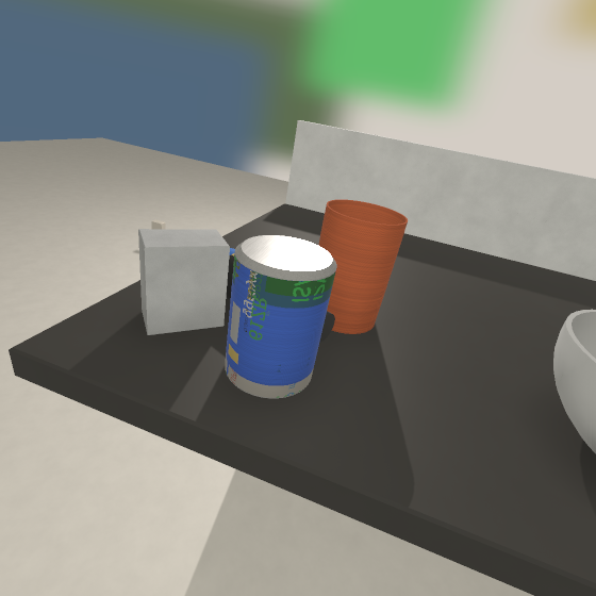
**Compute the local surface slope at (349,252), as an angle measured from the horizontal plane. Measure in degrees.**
89

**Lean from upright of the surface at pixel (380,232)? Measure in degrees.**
0

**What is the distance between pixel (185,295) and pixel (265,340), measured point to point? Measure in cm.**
10.9

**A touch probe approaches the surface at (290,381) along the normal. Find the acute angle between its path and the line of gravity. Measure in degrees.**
90

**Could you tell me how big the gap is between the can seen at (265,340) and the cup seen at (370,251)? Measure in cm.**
6.0

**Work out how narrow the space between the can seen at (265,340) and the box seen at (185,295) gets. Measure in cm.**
3.8

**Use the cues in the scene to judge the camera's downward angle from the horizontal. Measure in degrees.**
28

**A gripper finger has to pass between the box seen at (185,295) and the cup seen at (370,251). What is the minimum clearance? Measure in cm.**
9.6

